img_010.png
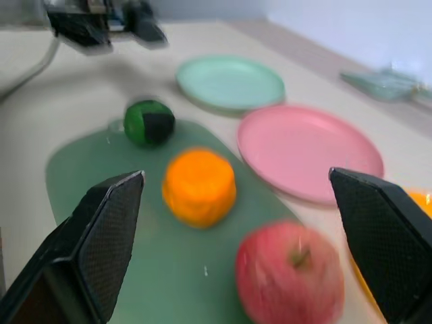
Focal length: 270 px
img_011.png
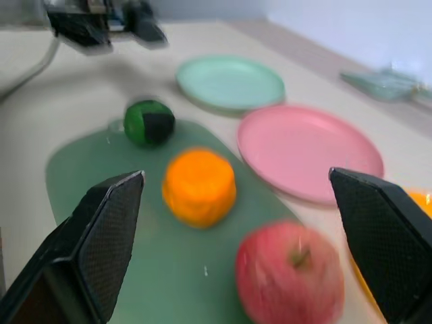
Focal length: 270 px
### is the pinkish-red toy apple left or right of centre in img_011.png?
right

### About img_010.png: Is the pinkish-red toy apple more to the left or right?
right

